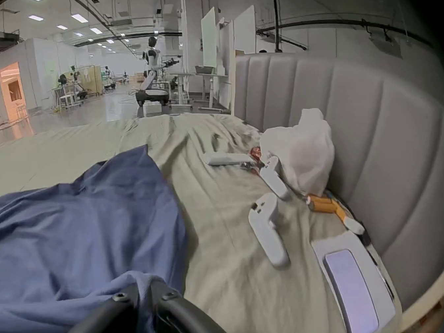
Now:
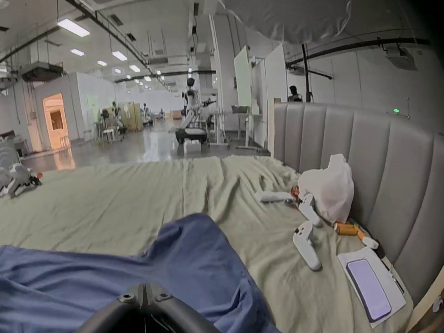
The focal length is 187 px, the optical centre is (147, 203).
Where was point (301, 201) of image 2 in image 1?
[263, 165]
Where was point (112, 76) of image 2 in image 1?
[73, 40]
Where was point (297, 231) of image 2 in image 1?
[255, 207]
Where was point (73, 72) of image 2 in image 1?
[29, 38]
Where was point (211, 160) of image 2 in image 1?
[160, 118]
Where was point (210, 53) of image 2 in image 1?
[178, 15]
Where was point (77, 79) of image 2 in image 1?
[34, 46]
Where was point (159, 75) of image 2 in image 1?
[122, 37]
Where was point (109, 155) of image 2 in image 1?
[68, 122]
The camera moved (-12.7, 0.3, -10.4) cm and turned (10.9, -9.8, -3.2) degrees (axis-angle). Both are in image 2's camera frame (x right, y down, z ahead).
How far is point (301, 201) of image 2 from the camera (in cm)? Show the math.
Same point in image 1: (263, 165)
Lens distortion: too large to triangulate
Depth by eye ≈ 49.2 cm
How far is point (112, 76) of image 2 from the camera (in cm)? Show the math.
Same point in image 1: (73, 40)
Lens distortion: too large to triangulate
Depth by eye ≈ 619.0 cm
